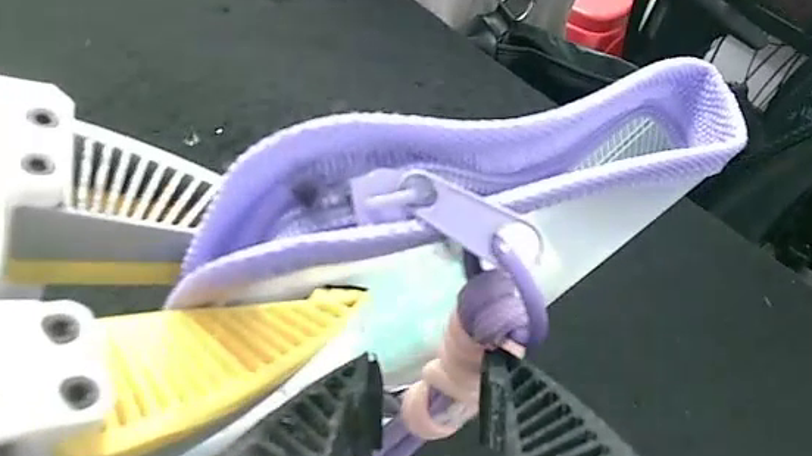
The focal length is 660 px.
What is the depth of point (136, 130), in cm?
38.6
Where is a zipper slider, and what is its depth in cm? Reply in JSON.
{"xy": [387, 193], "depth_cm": 11.8}
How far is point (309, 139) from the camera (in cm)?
11.0
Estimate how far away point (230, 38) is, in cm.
46.5
